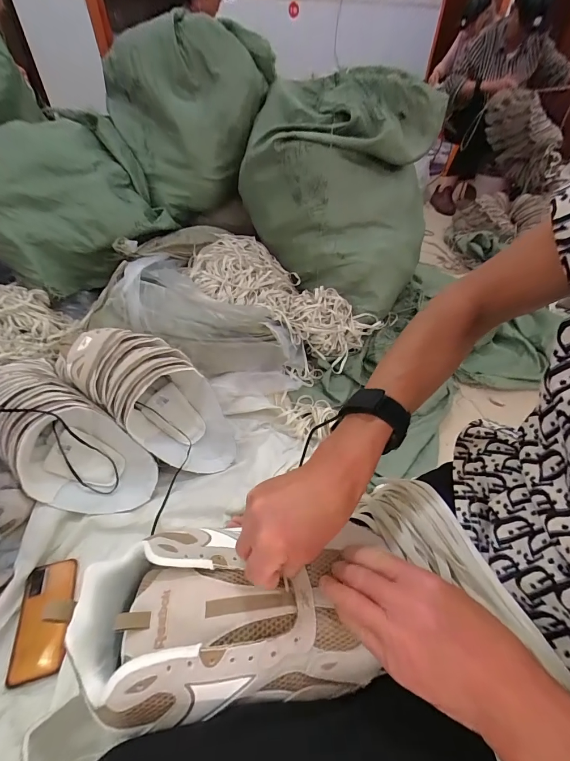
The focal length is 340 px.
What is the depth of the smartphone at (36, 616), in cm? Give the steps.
Edge pixels: (57, 562), (31, 682)
True size parallel to the image plane ≈ 20.2 cm
Size in pixels = sqrt((57 - 31)^2 + (682 - 562)^2) = 123 px
Distance = focal length * true size / size in pixels = 340 * 20.2 / 123 = 55.8 cm
